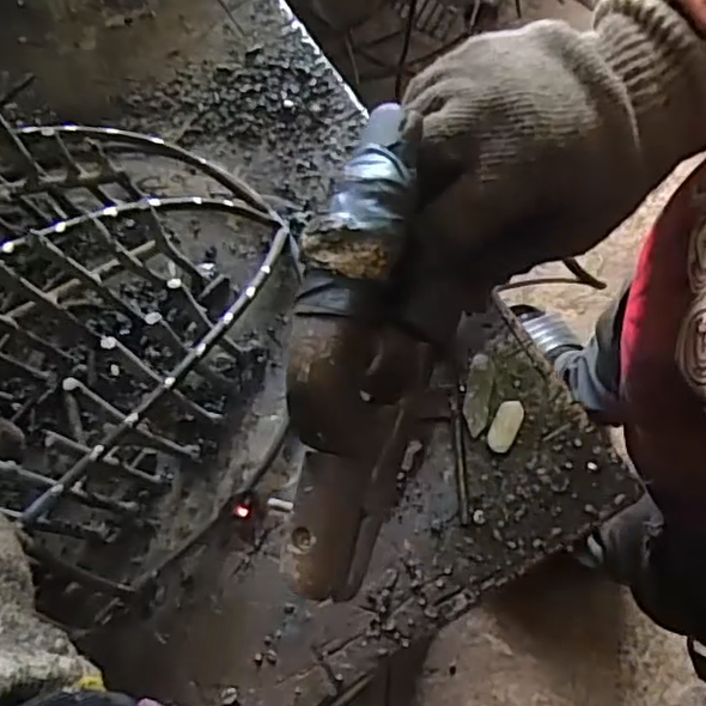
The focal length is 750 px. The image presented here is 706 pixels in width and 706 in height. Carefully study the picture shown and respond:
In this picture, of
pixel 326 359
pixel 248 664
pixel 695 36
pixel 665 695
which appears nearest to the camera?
pixel 326 359

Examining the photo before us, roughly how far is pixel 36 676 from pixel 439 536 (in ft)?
0.59

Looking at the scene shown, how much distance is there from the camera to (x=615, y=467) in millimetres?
326

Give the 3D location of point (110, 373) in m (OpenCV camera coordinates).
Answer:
(-0.120, 0.010, 0.369)

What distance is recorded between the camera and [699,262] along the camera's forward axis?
292 mm

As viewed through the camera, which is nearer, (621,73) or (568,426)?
(621,73)

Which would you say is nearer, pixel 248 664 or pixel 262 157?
pixel 248 664

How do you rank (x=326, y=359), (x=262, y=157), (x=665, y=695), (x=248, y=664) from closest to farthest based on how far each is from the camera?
(x=326, y=359) → (x=248, y=664) → (x=262, y=157) → (x=665, y=695)

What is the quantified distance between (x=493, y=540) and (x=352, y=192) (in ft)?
0.53

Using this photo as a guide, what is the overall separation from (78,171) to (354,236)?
16.6 centimetres

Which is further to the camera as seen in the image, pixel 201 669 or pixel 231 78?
pixel 231 78

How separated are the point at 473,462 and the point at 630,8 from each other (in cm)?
20.0

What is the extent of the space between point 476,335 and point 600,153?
104mm

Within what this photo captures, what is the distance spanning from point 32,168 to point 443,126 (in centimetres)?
19.3

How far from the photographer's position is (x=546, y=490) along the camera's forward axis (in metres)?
0.33

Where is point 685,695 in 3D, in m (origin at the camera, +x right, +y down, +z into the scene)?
(0.488, 0.504, 1.099)

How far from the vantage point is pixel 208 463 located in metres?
0.35

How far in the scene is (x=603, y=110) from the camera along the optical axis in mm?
284

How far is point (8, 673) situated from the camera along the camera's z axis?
0.19 m

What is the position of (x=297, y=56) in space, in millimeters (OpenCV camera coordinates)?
(-31, -164, 415)

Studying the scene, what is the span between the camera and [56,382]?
14.54 inches

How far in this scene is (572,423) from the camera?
0.34m

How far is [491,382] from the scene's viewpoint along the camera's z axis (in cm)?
34.3
